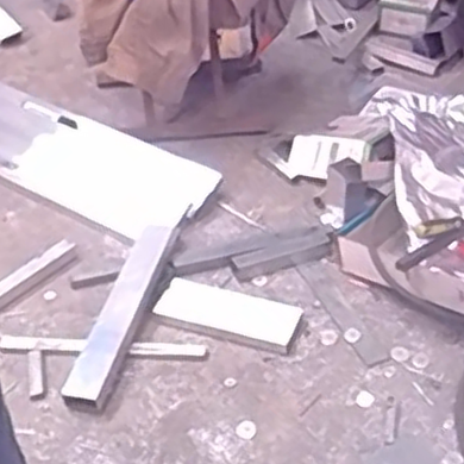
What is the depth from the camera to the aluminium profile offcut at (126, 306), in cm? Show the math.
Edges: (169, 224), (78, 408)
Physical size across the line of sight ≈ 30.9 cm
Size in pixels = sqrt((169 - 78)^2 + (408 - 224)^2) = 205 px
Focal length ≈ 860 px
Distance from the camera = focal length * physical size / size in pixels = 860 * 30.9 / 205 = 129.6 cm
